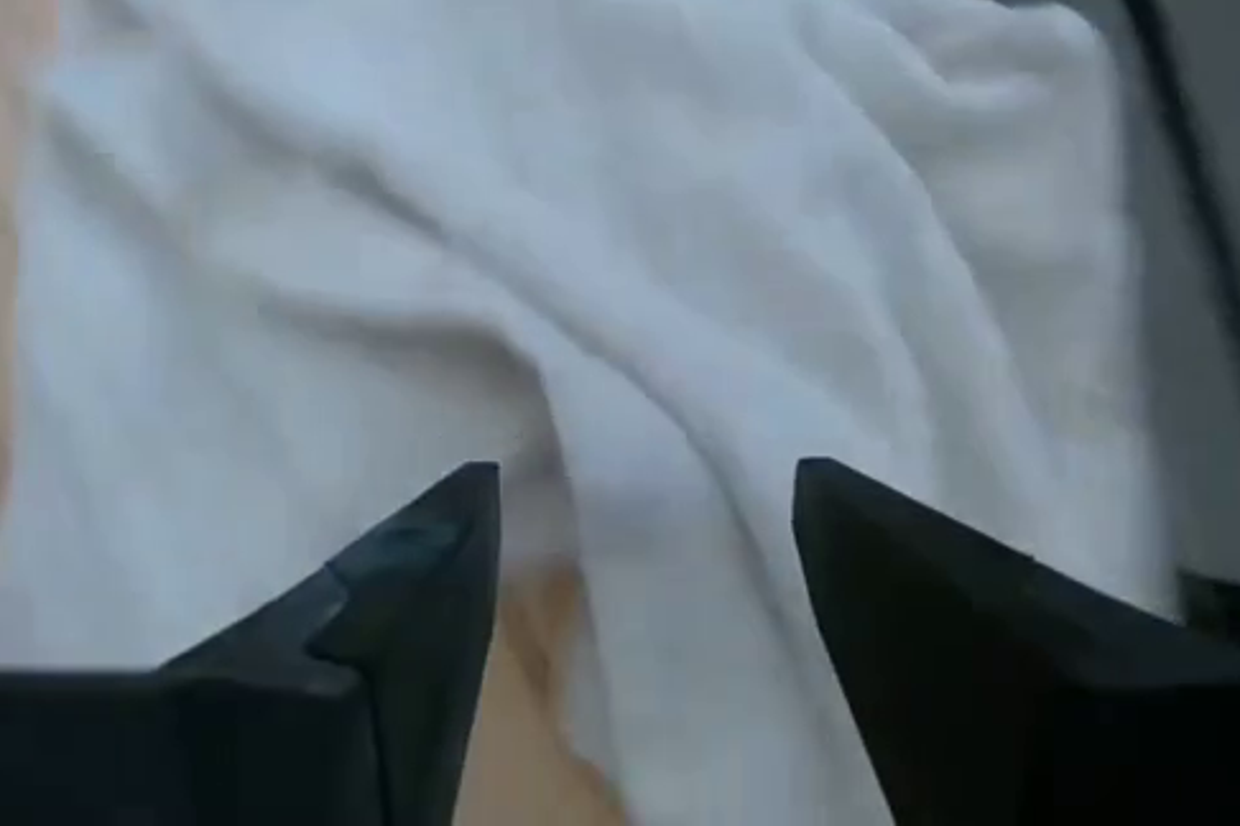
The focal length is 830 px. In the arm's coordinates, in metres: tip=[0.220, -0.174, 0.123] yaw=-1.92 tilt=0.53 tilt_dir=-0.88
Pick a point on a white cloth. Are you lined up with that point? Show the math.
White cloth: pixel (611, 202)
Going straight down, the gripper lands at: (463, 475)
Error right in the picture: about 0.041 m
Error up in the picture: about 0.080 m
Picture right, in the arm's axes = (cos(yaw), sin(yaw)) = (cos(-1.92), sin(-1.92)) = (-0.342, -0.940)
Picture up, in the arm's axes = (-sin(yaw), cos(yaw)) = (0.940, -0.342)
Move = error right * picture right + error up * picture up = 0.041 * (-0.342, -0.940) + 0.080 * (0.940, -0.342) = (0.061, -0.066) m
Target = tip + move = (0.220, -0.174) + (0.061, -0.066) = (0.281, -0.240) m
Distance to move = sqrt(0.061^2 + (-0.066)^2) = 0.090 m
Lined up (within 0.02 m)? 0.090 >= 0.02, so no
